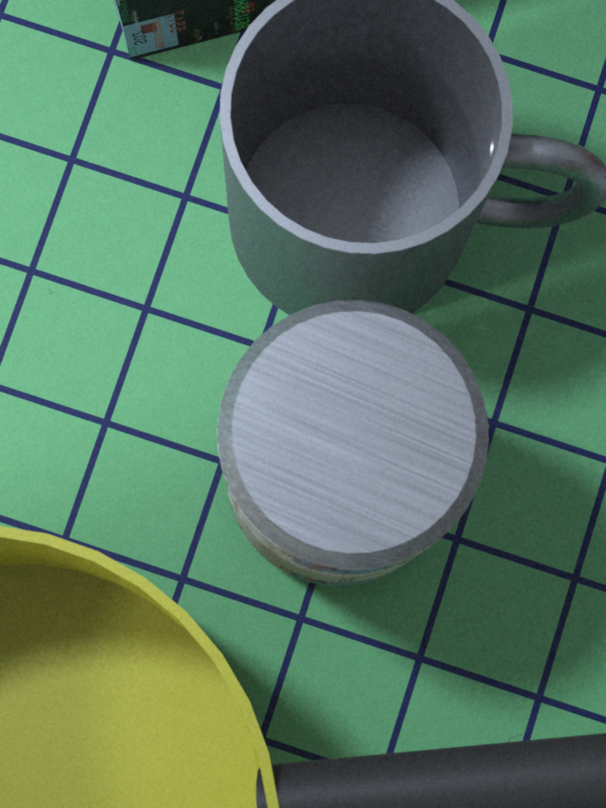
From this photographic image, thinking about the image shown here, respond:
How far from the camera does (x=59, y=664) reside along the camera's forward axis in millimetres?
541

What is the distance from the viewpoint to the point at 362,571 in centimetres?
46.1

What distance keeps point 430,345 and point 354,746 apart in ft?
0.52

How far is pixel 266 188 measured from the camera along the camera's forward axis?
22.32 inches

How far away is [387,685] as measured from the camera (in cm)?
54.6

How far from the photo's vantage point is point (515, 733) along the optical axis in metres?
0.55

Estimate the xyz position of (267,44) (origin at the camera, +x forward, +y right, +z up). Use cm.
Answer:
(48.4, -1.0, 10.5)

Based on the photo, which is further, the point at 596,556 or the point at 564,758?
the point at 596,556

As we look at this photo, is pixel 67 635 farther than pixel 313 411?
Yes

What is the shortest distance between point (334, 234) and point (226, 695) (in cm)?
15.9

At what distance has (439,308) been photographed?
1.857ft

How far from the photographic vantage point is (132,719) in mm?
539

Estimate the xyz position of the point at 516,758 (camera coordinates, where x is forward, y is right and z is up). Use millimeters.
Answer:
(441, 57, -94)

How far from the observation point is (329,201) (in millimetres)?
567

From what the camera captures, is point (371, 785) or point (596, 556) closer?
point (371, 785)

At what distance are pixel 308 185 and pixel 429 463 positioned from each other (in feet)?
0.51

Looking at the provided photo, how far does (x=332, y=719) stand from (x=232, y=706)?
0.03m

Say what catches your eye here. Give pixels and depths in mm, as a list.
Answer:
- mug (375, 151): 570 mm
